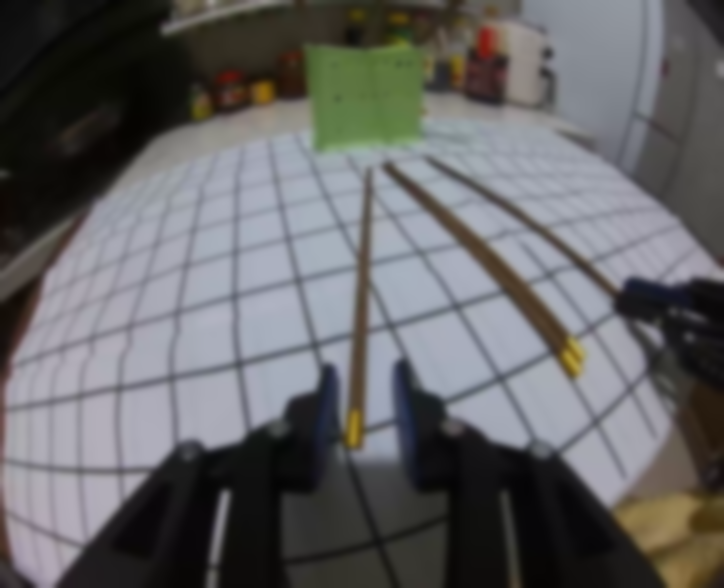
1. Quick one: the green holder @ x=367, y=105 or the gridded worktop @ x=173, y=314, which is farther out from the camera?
The green holder sits farther back.
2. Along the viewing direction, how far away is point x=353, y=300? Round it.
Its depth is about 16 cm.
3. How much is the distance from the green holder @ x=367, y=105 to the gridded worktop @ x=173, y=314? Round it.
Around 30 cm, point to point.
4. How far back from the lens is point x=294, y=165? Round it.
Estimated at 29 cm.
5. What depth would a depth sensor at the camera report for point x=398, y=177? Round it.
Depth: 26 cm.
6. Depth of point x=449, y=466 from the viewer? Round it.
Maybe 6 cm.
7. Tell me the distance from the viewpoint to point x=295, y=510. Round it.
Approximately 9 cm.
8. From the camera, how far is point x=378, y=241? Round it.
The camera is 20 cm from point x=378, y=241.
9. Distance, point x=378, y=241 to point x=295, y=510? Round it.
17 cm
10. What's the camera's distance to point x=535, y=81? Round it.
Maybe 59 cm.
